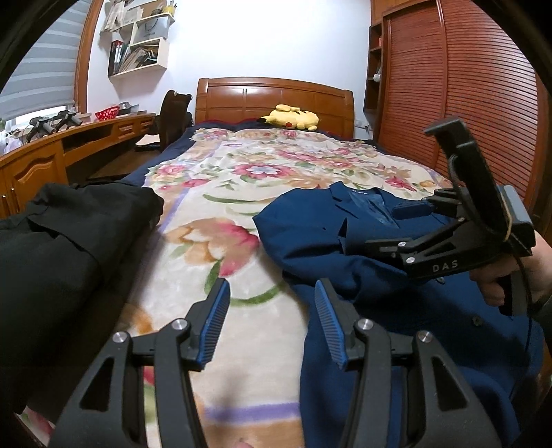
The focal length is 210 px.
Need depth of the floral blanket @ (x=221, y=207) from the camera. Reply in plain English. About 0.43 meters from the camera.
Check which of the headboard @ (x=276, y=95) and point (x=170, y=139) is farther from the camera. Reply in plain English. I think the headboard @ (x=276, y=95).
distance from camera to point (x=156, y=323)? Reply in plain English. Somewhere near 0.18 meters.
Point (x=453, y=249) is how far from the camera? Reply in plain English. I'd say 0.11 meters.
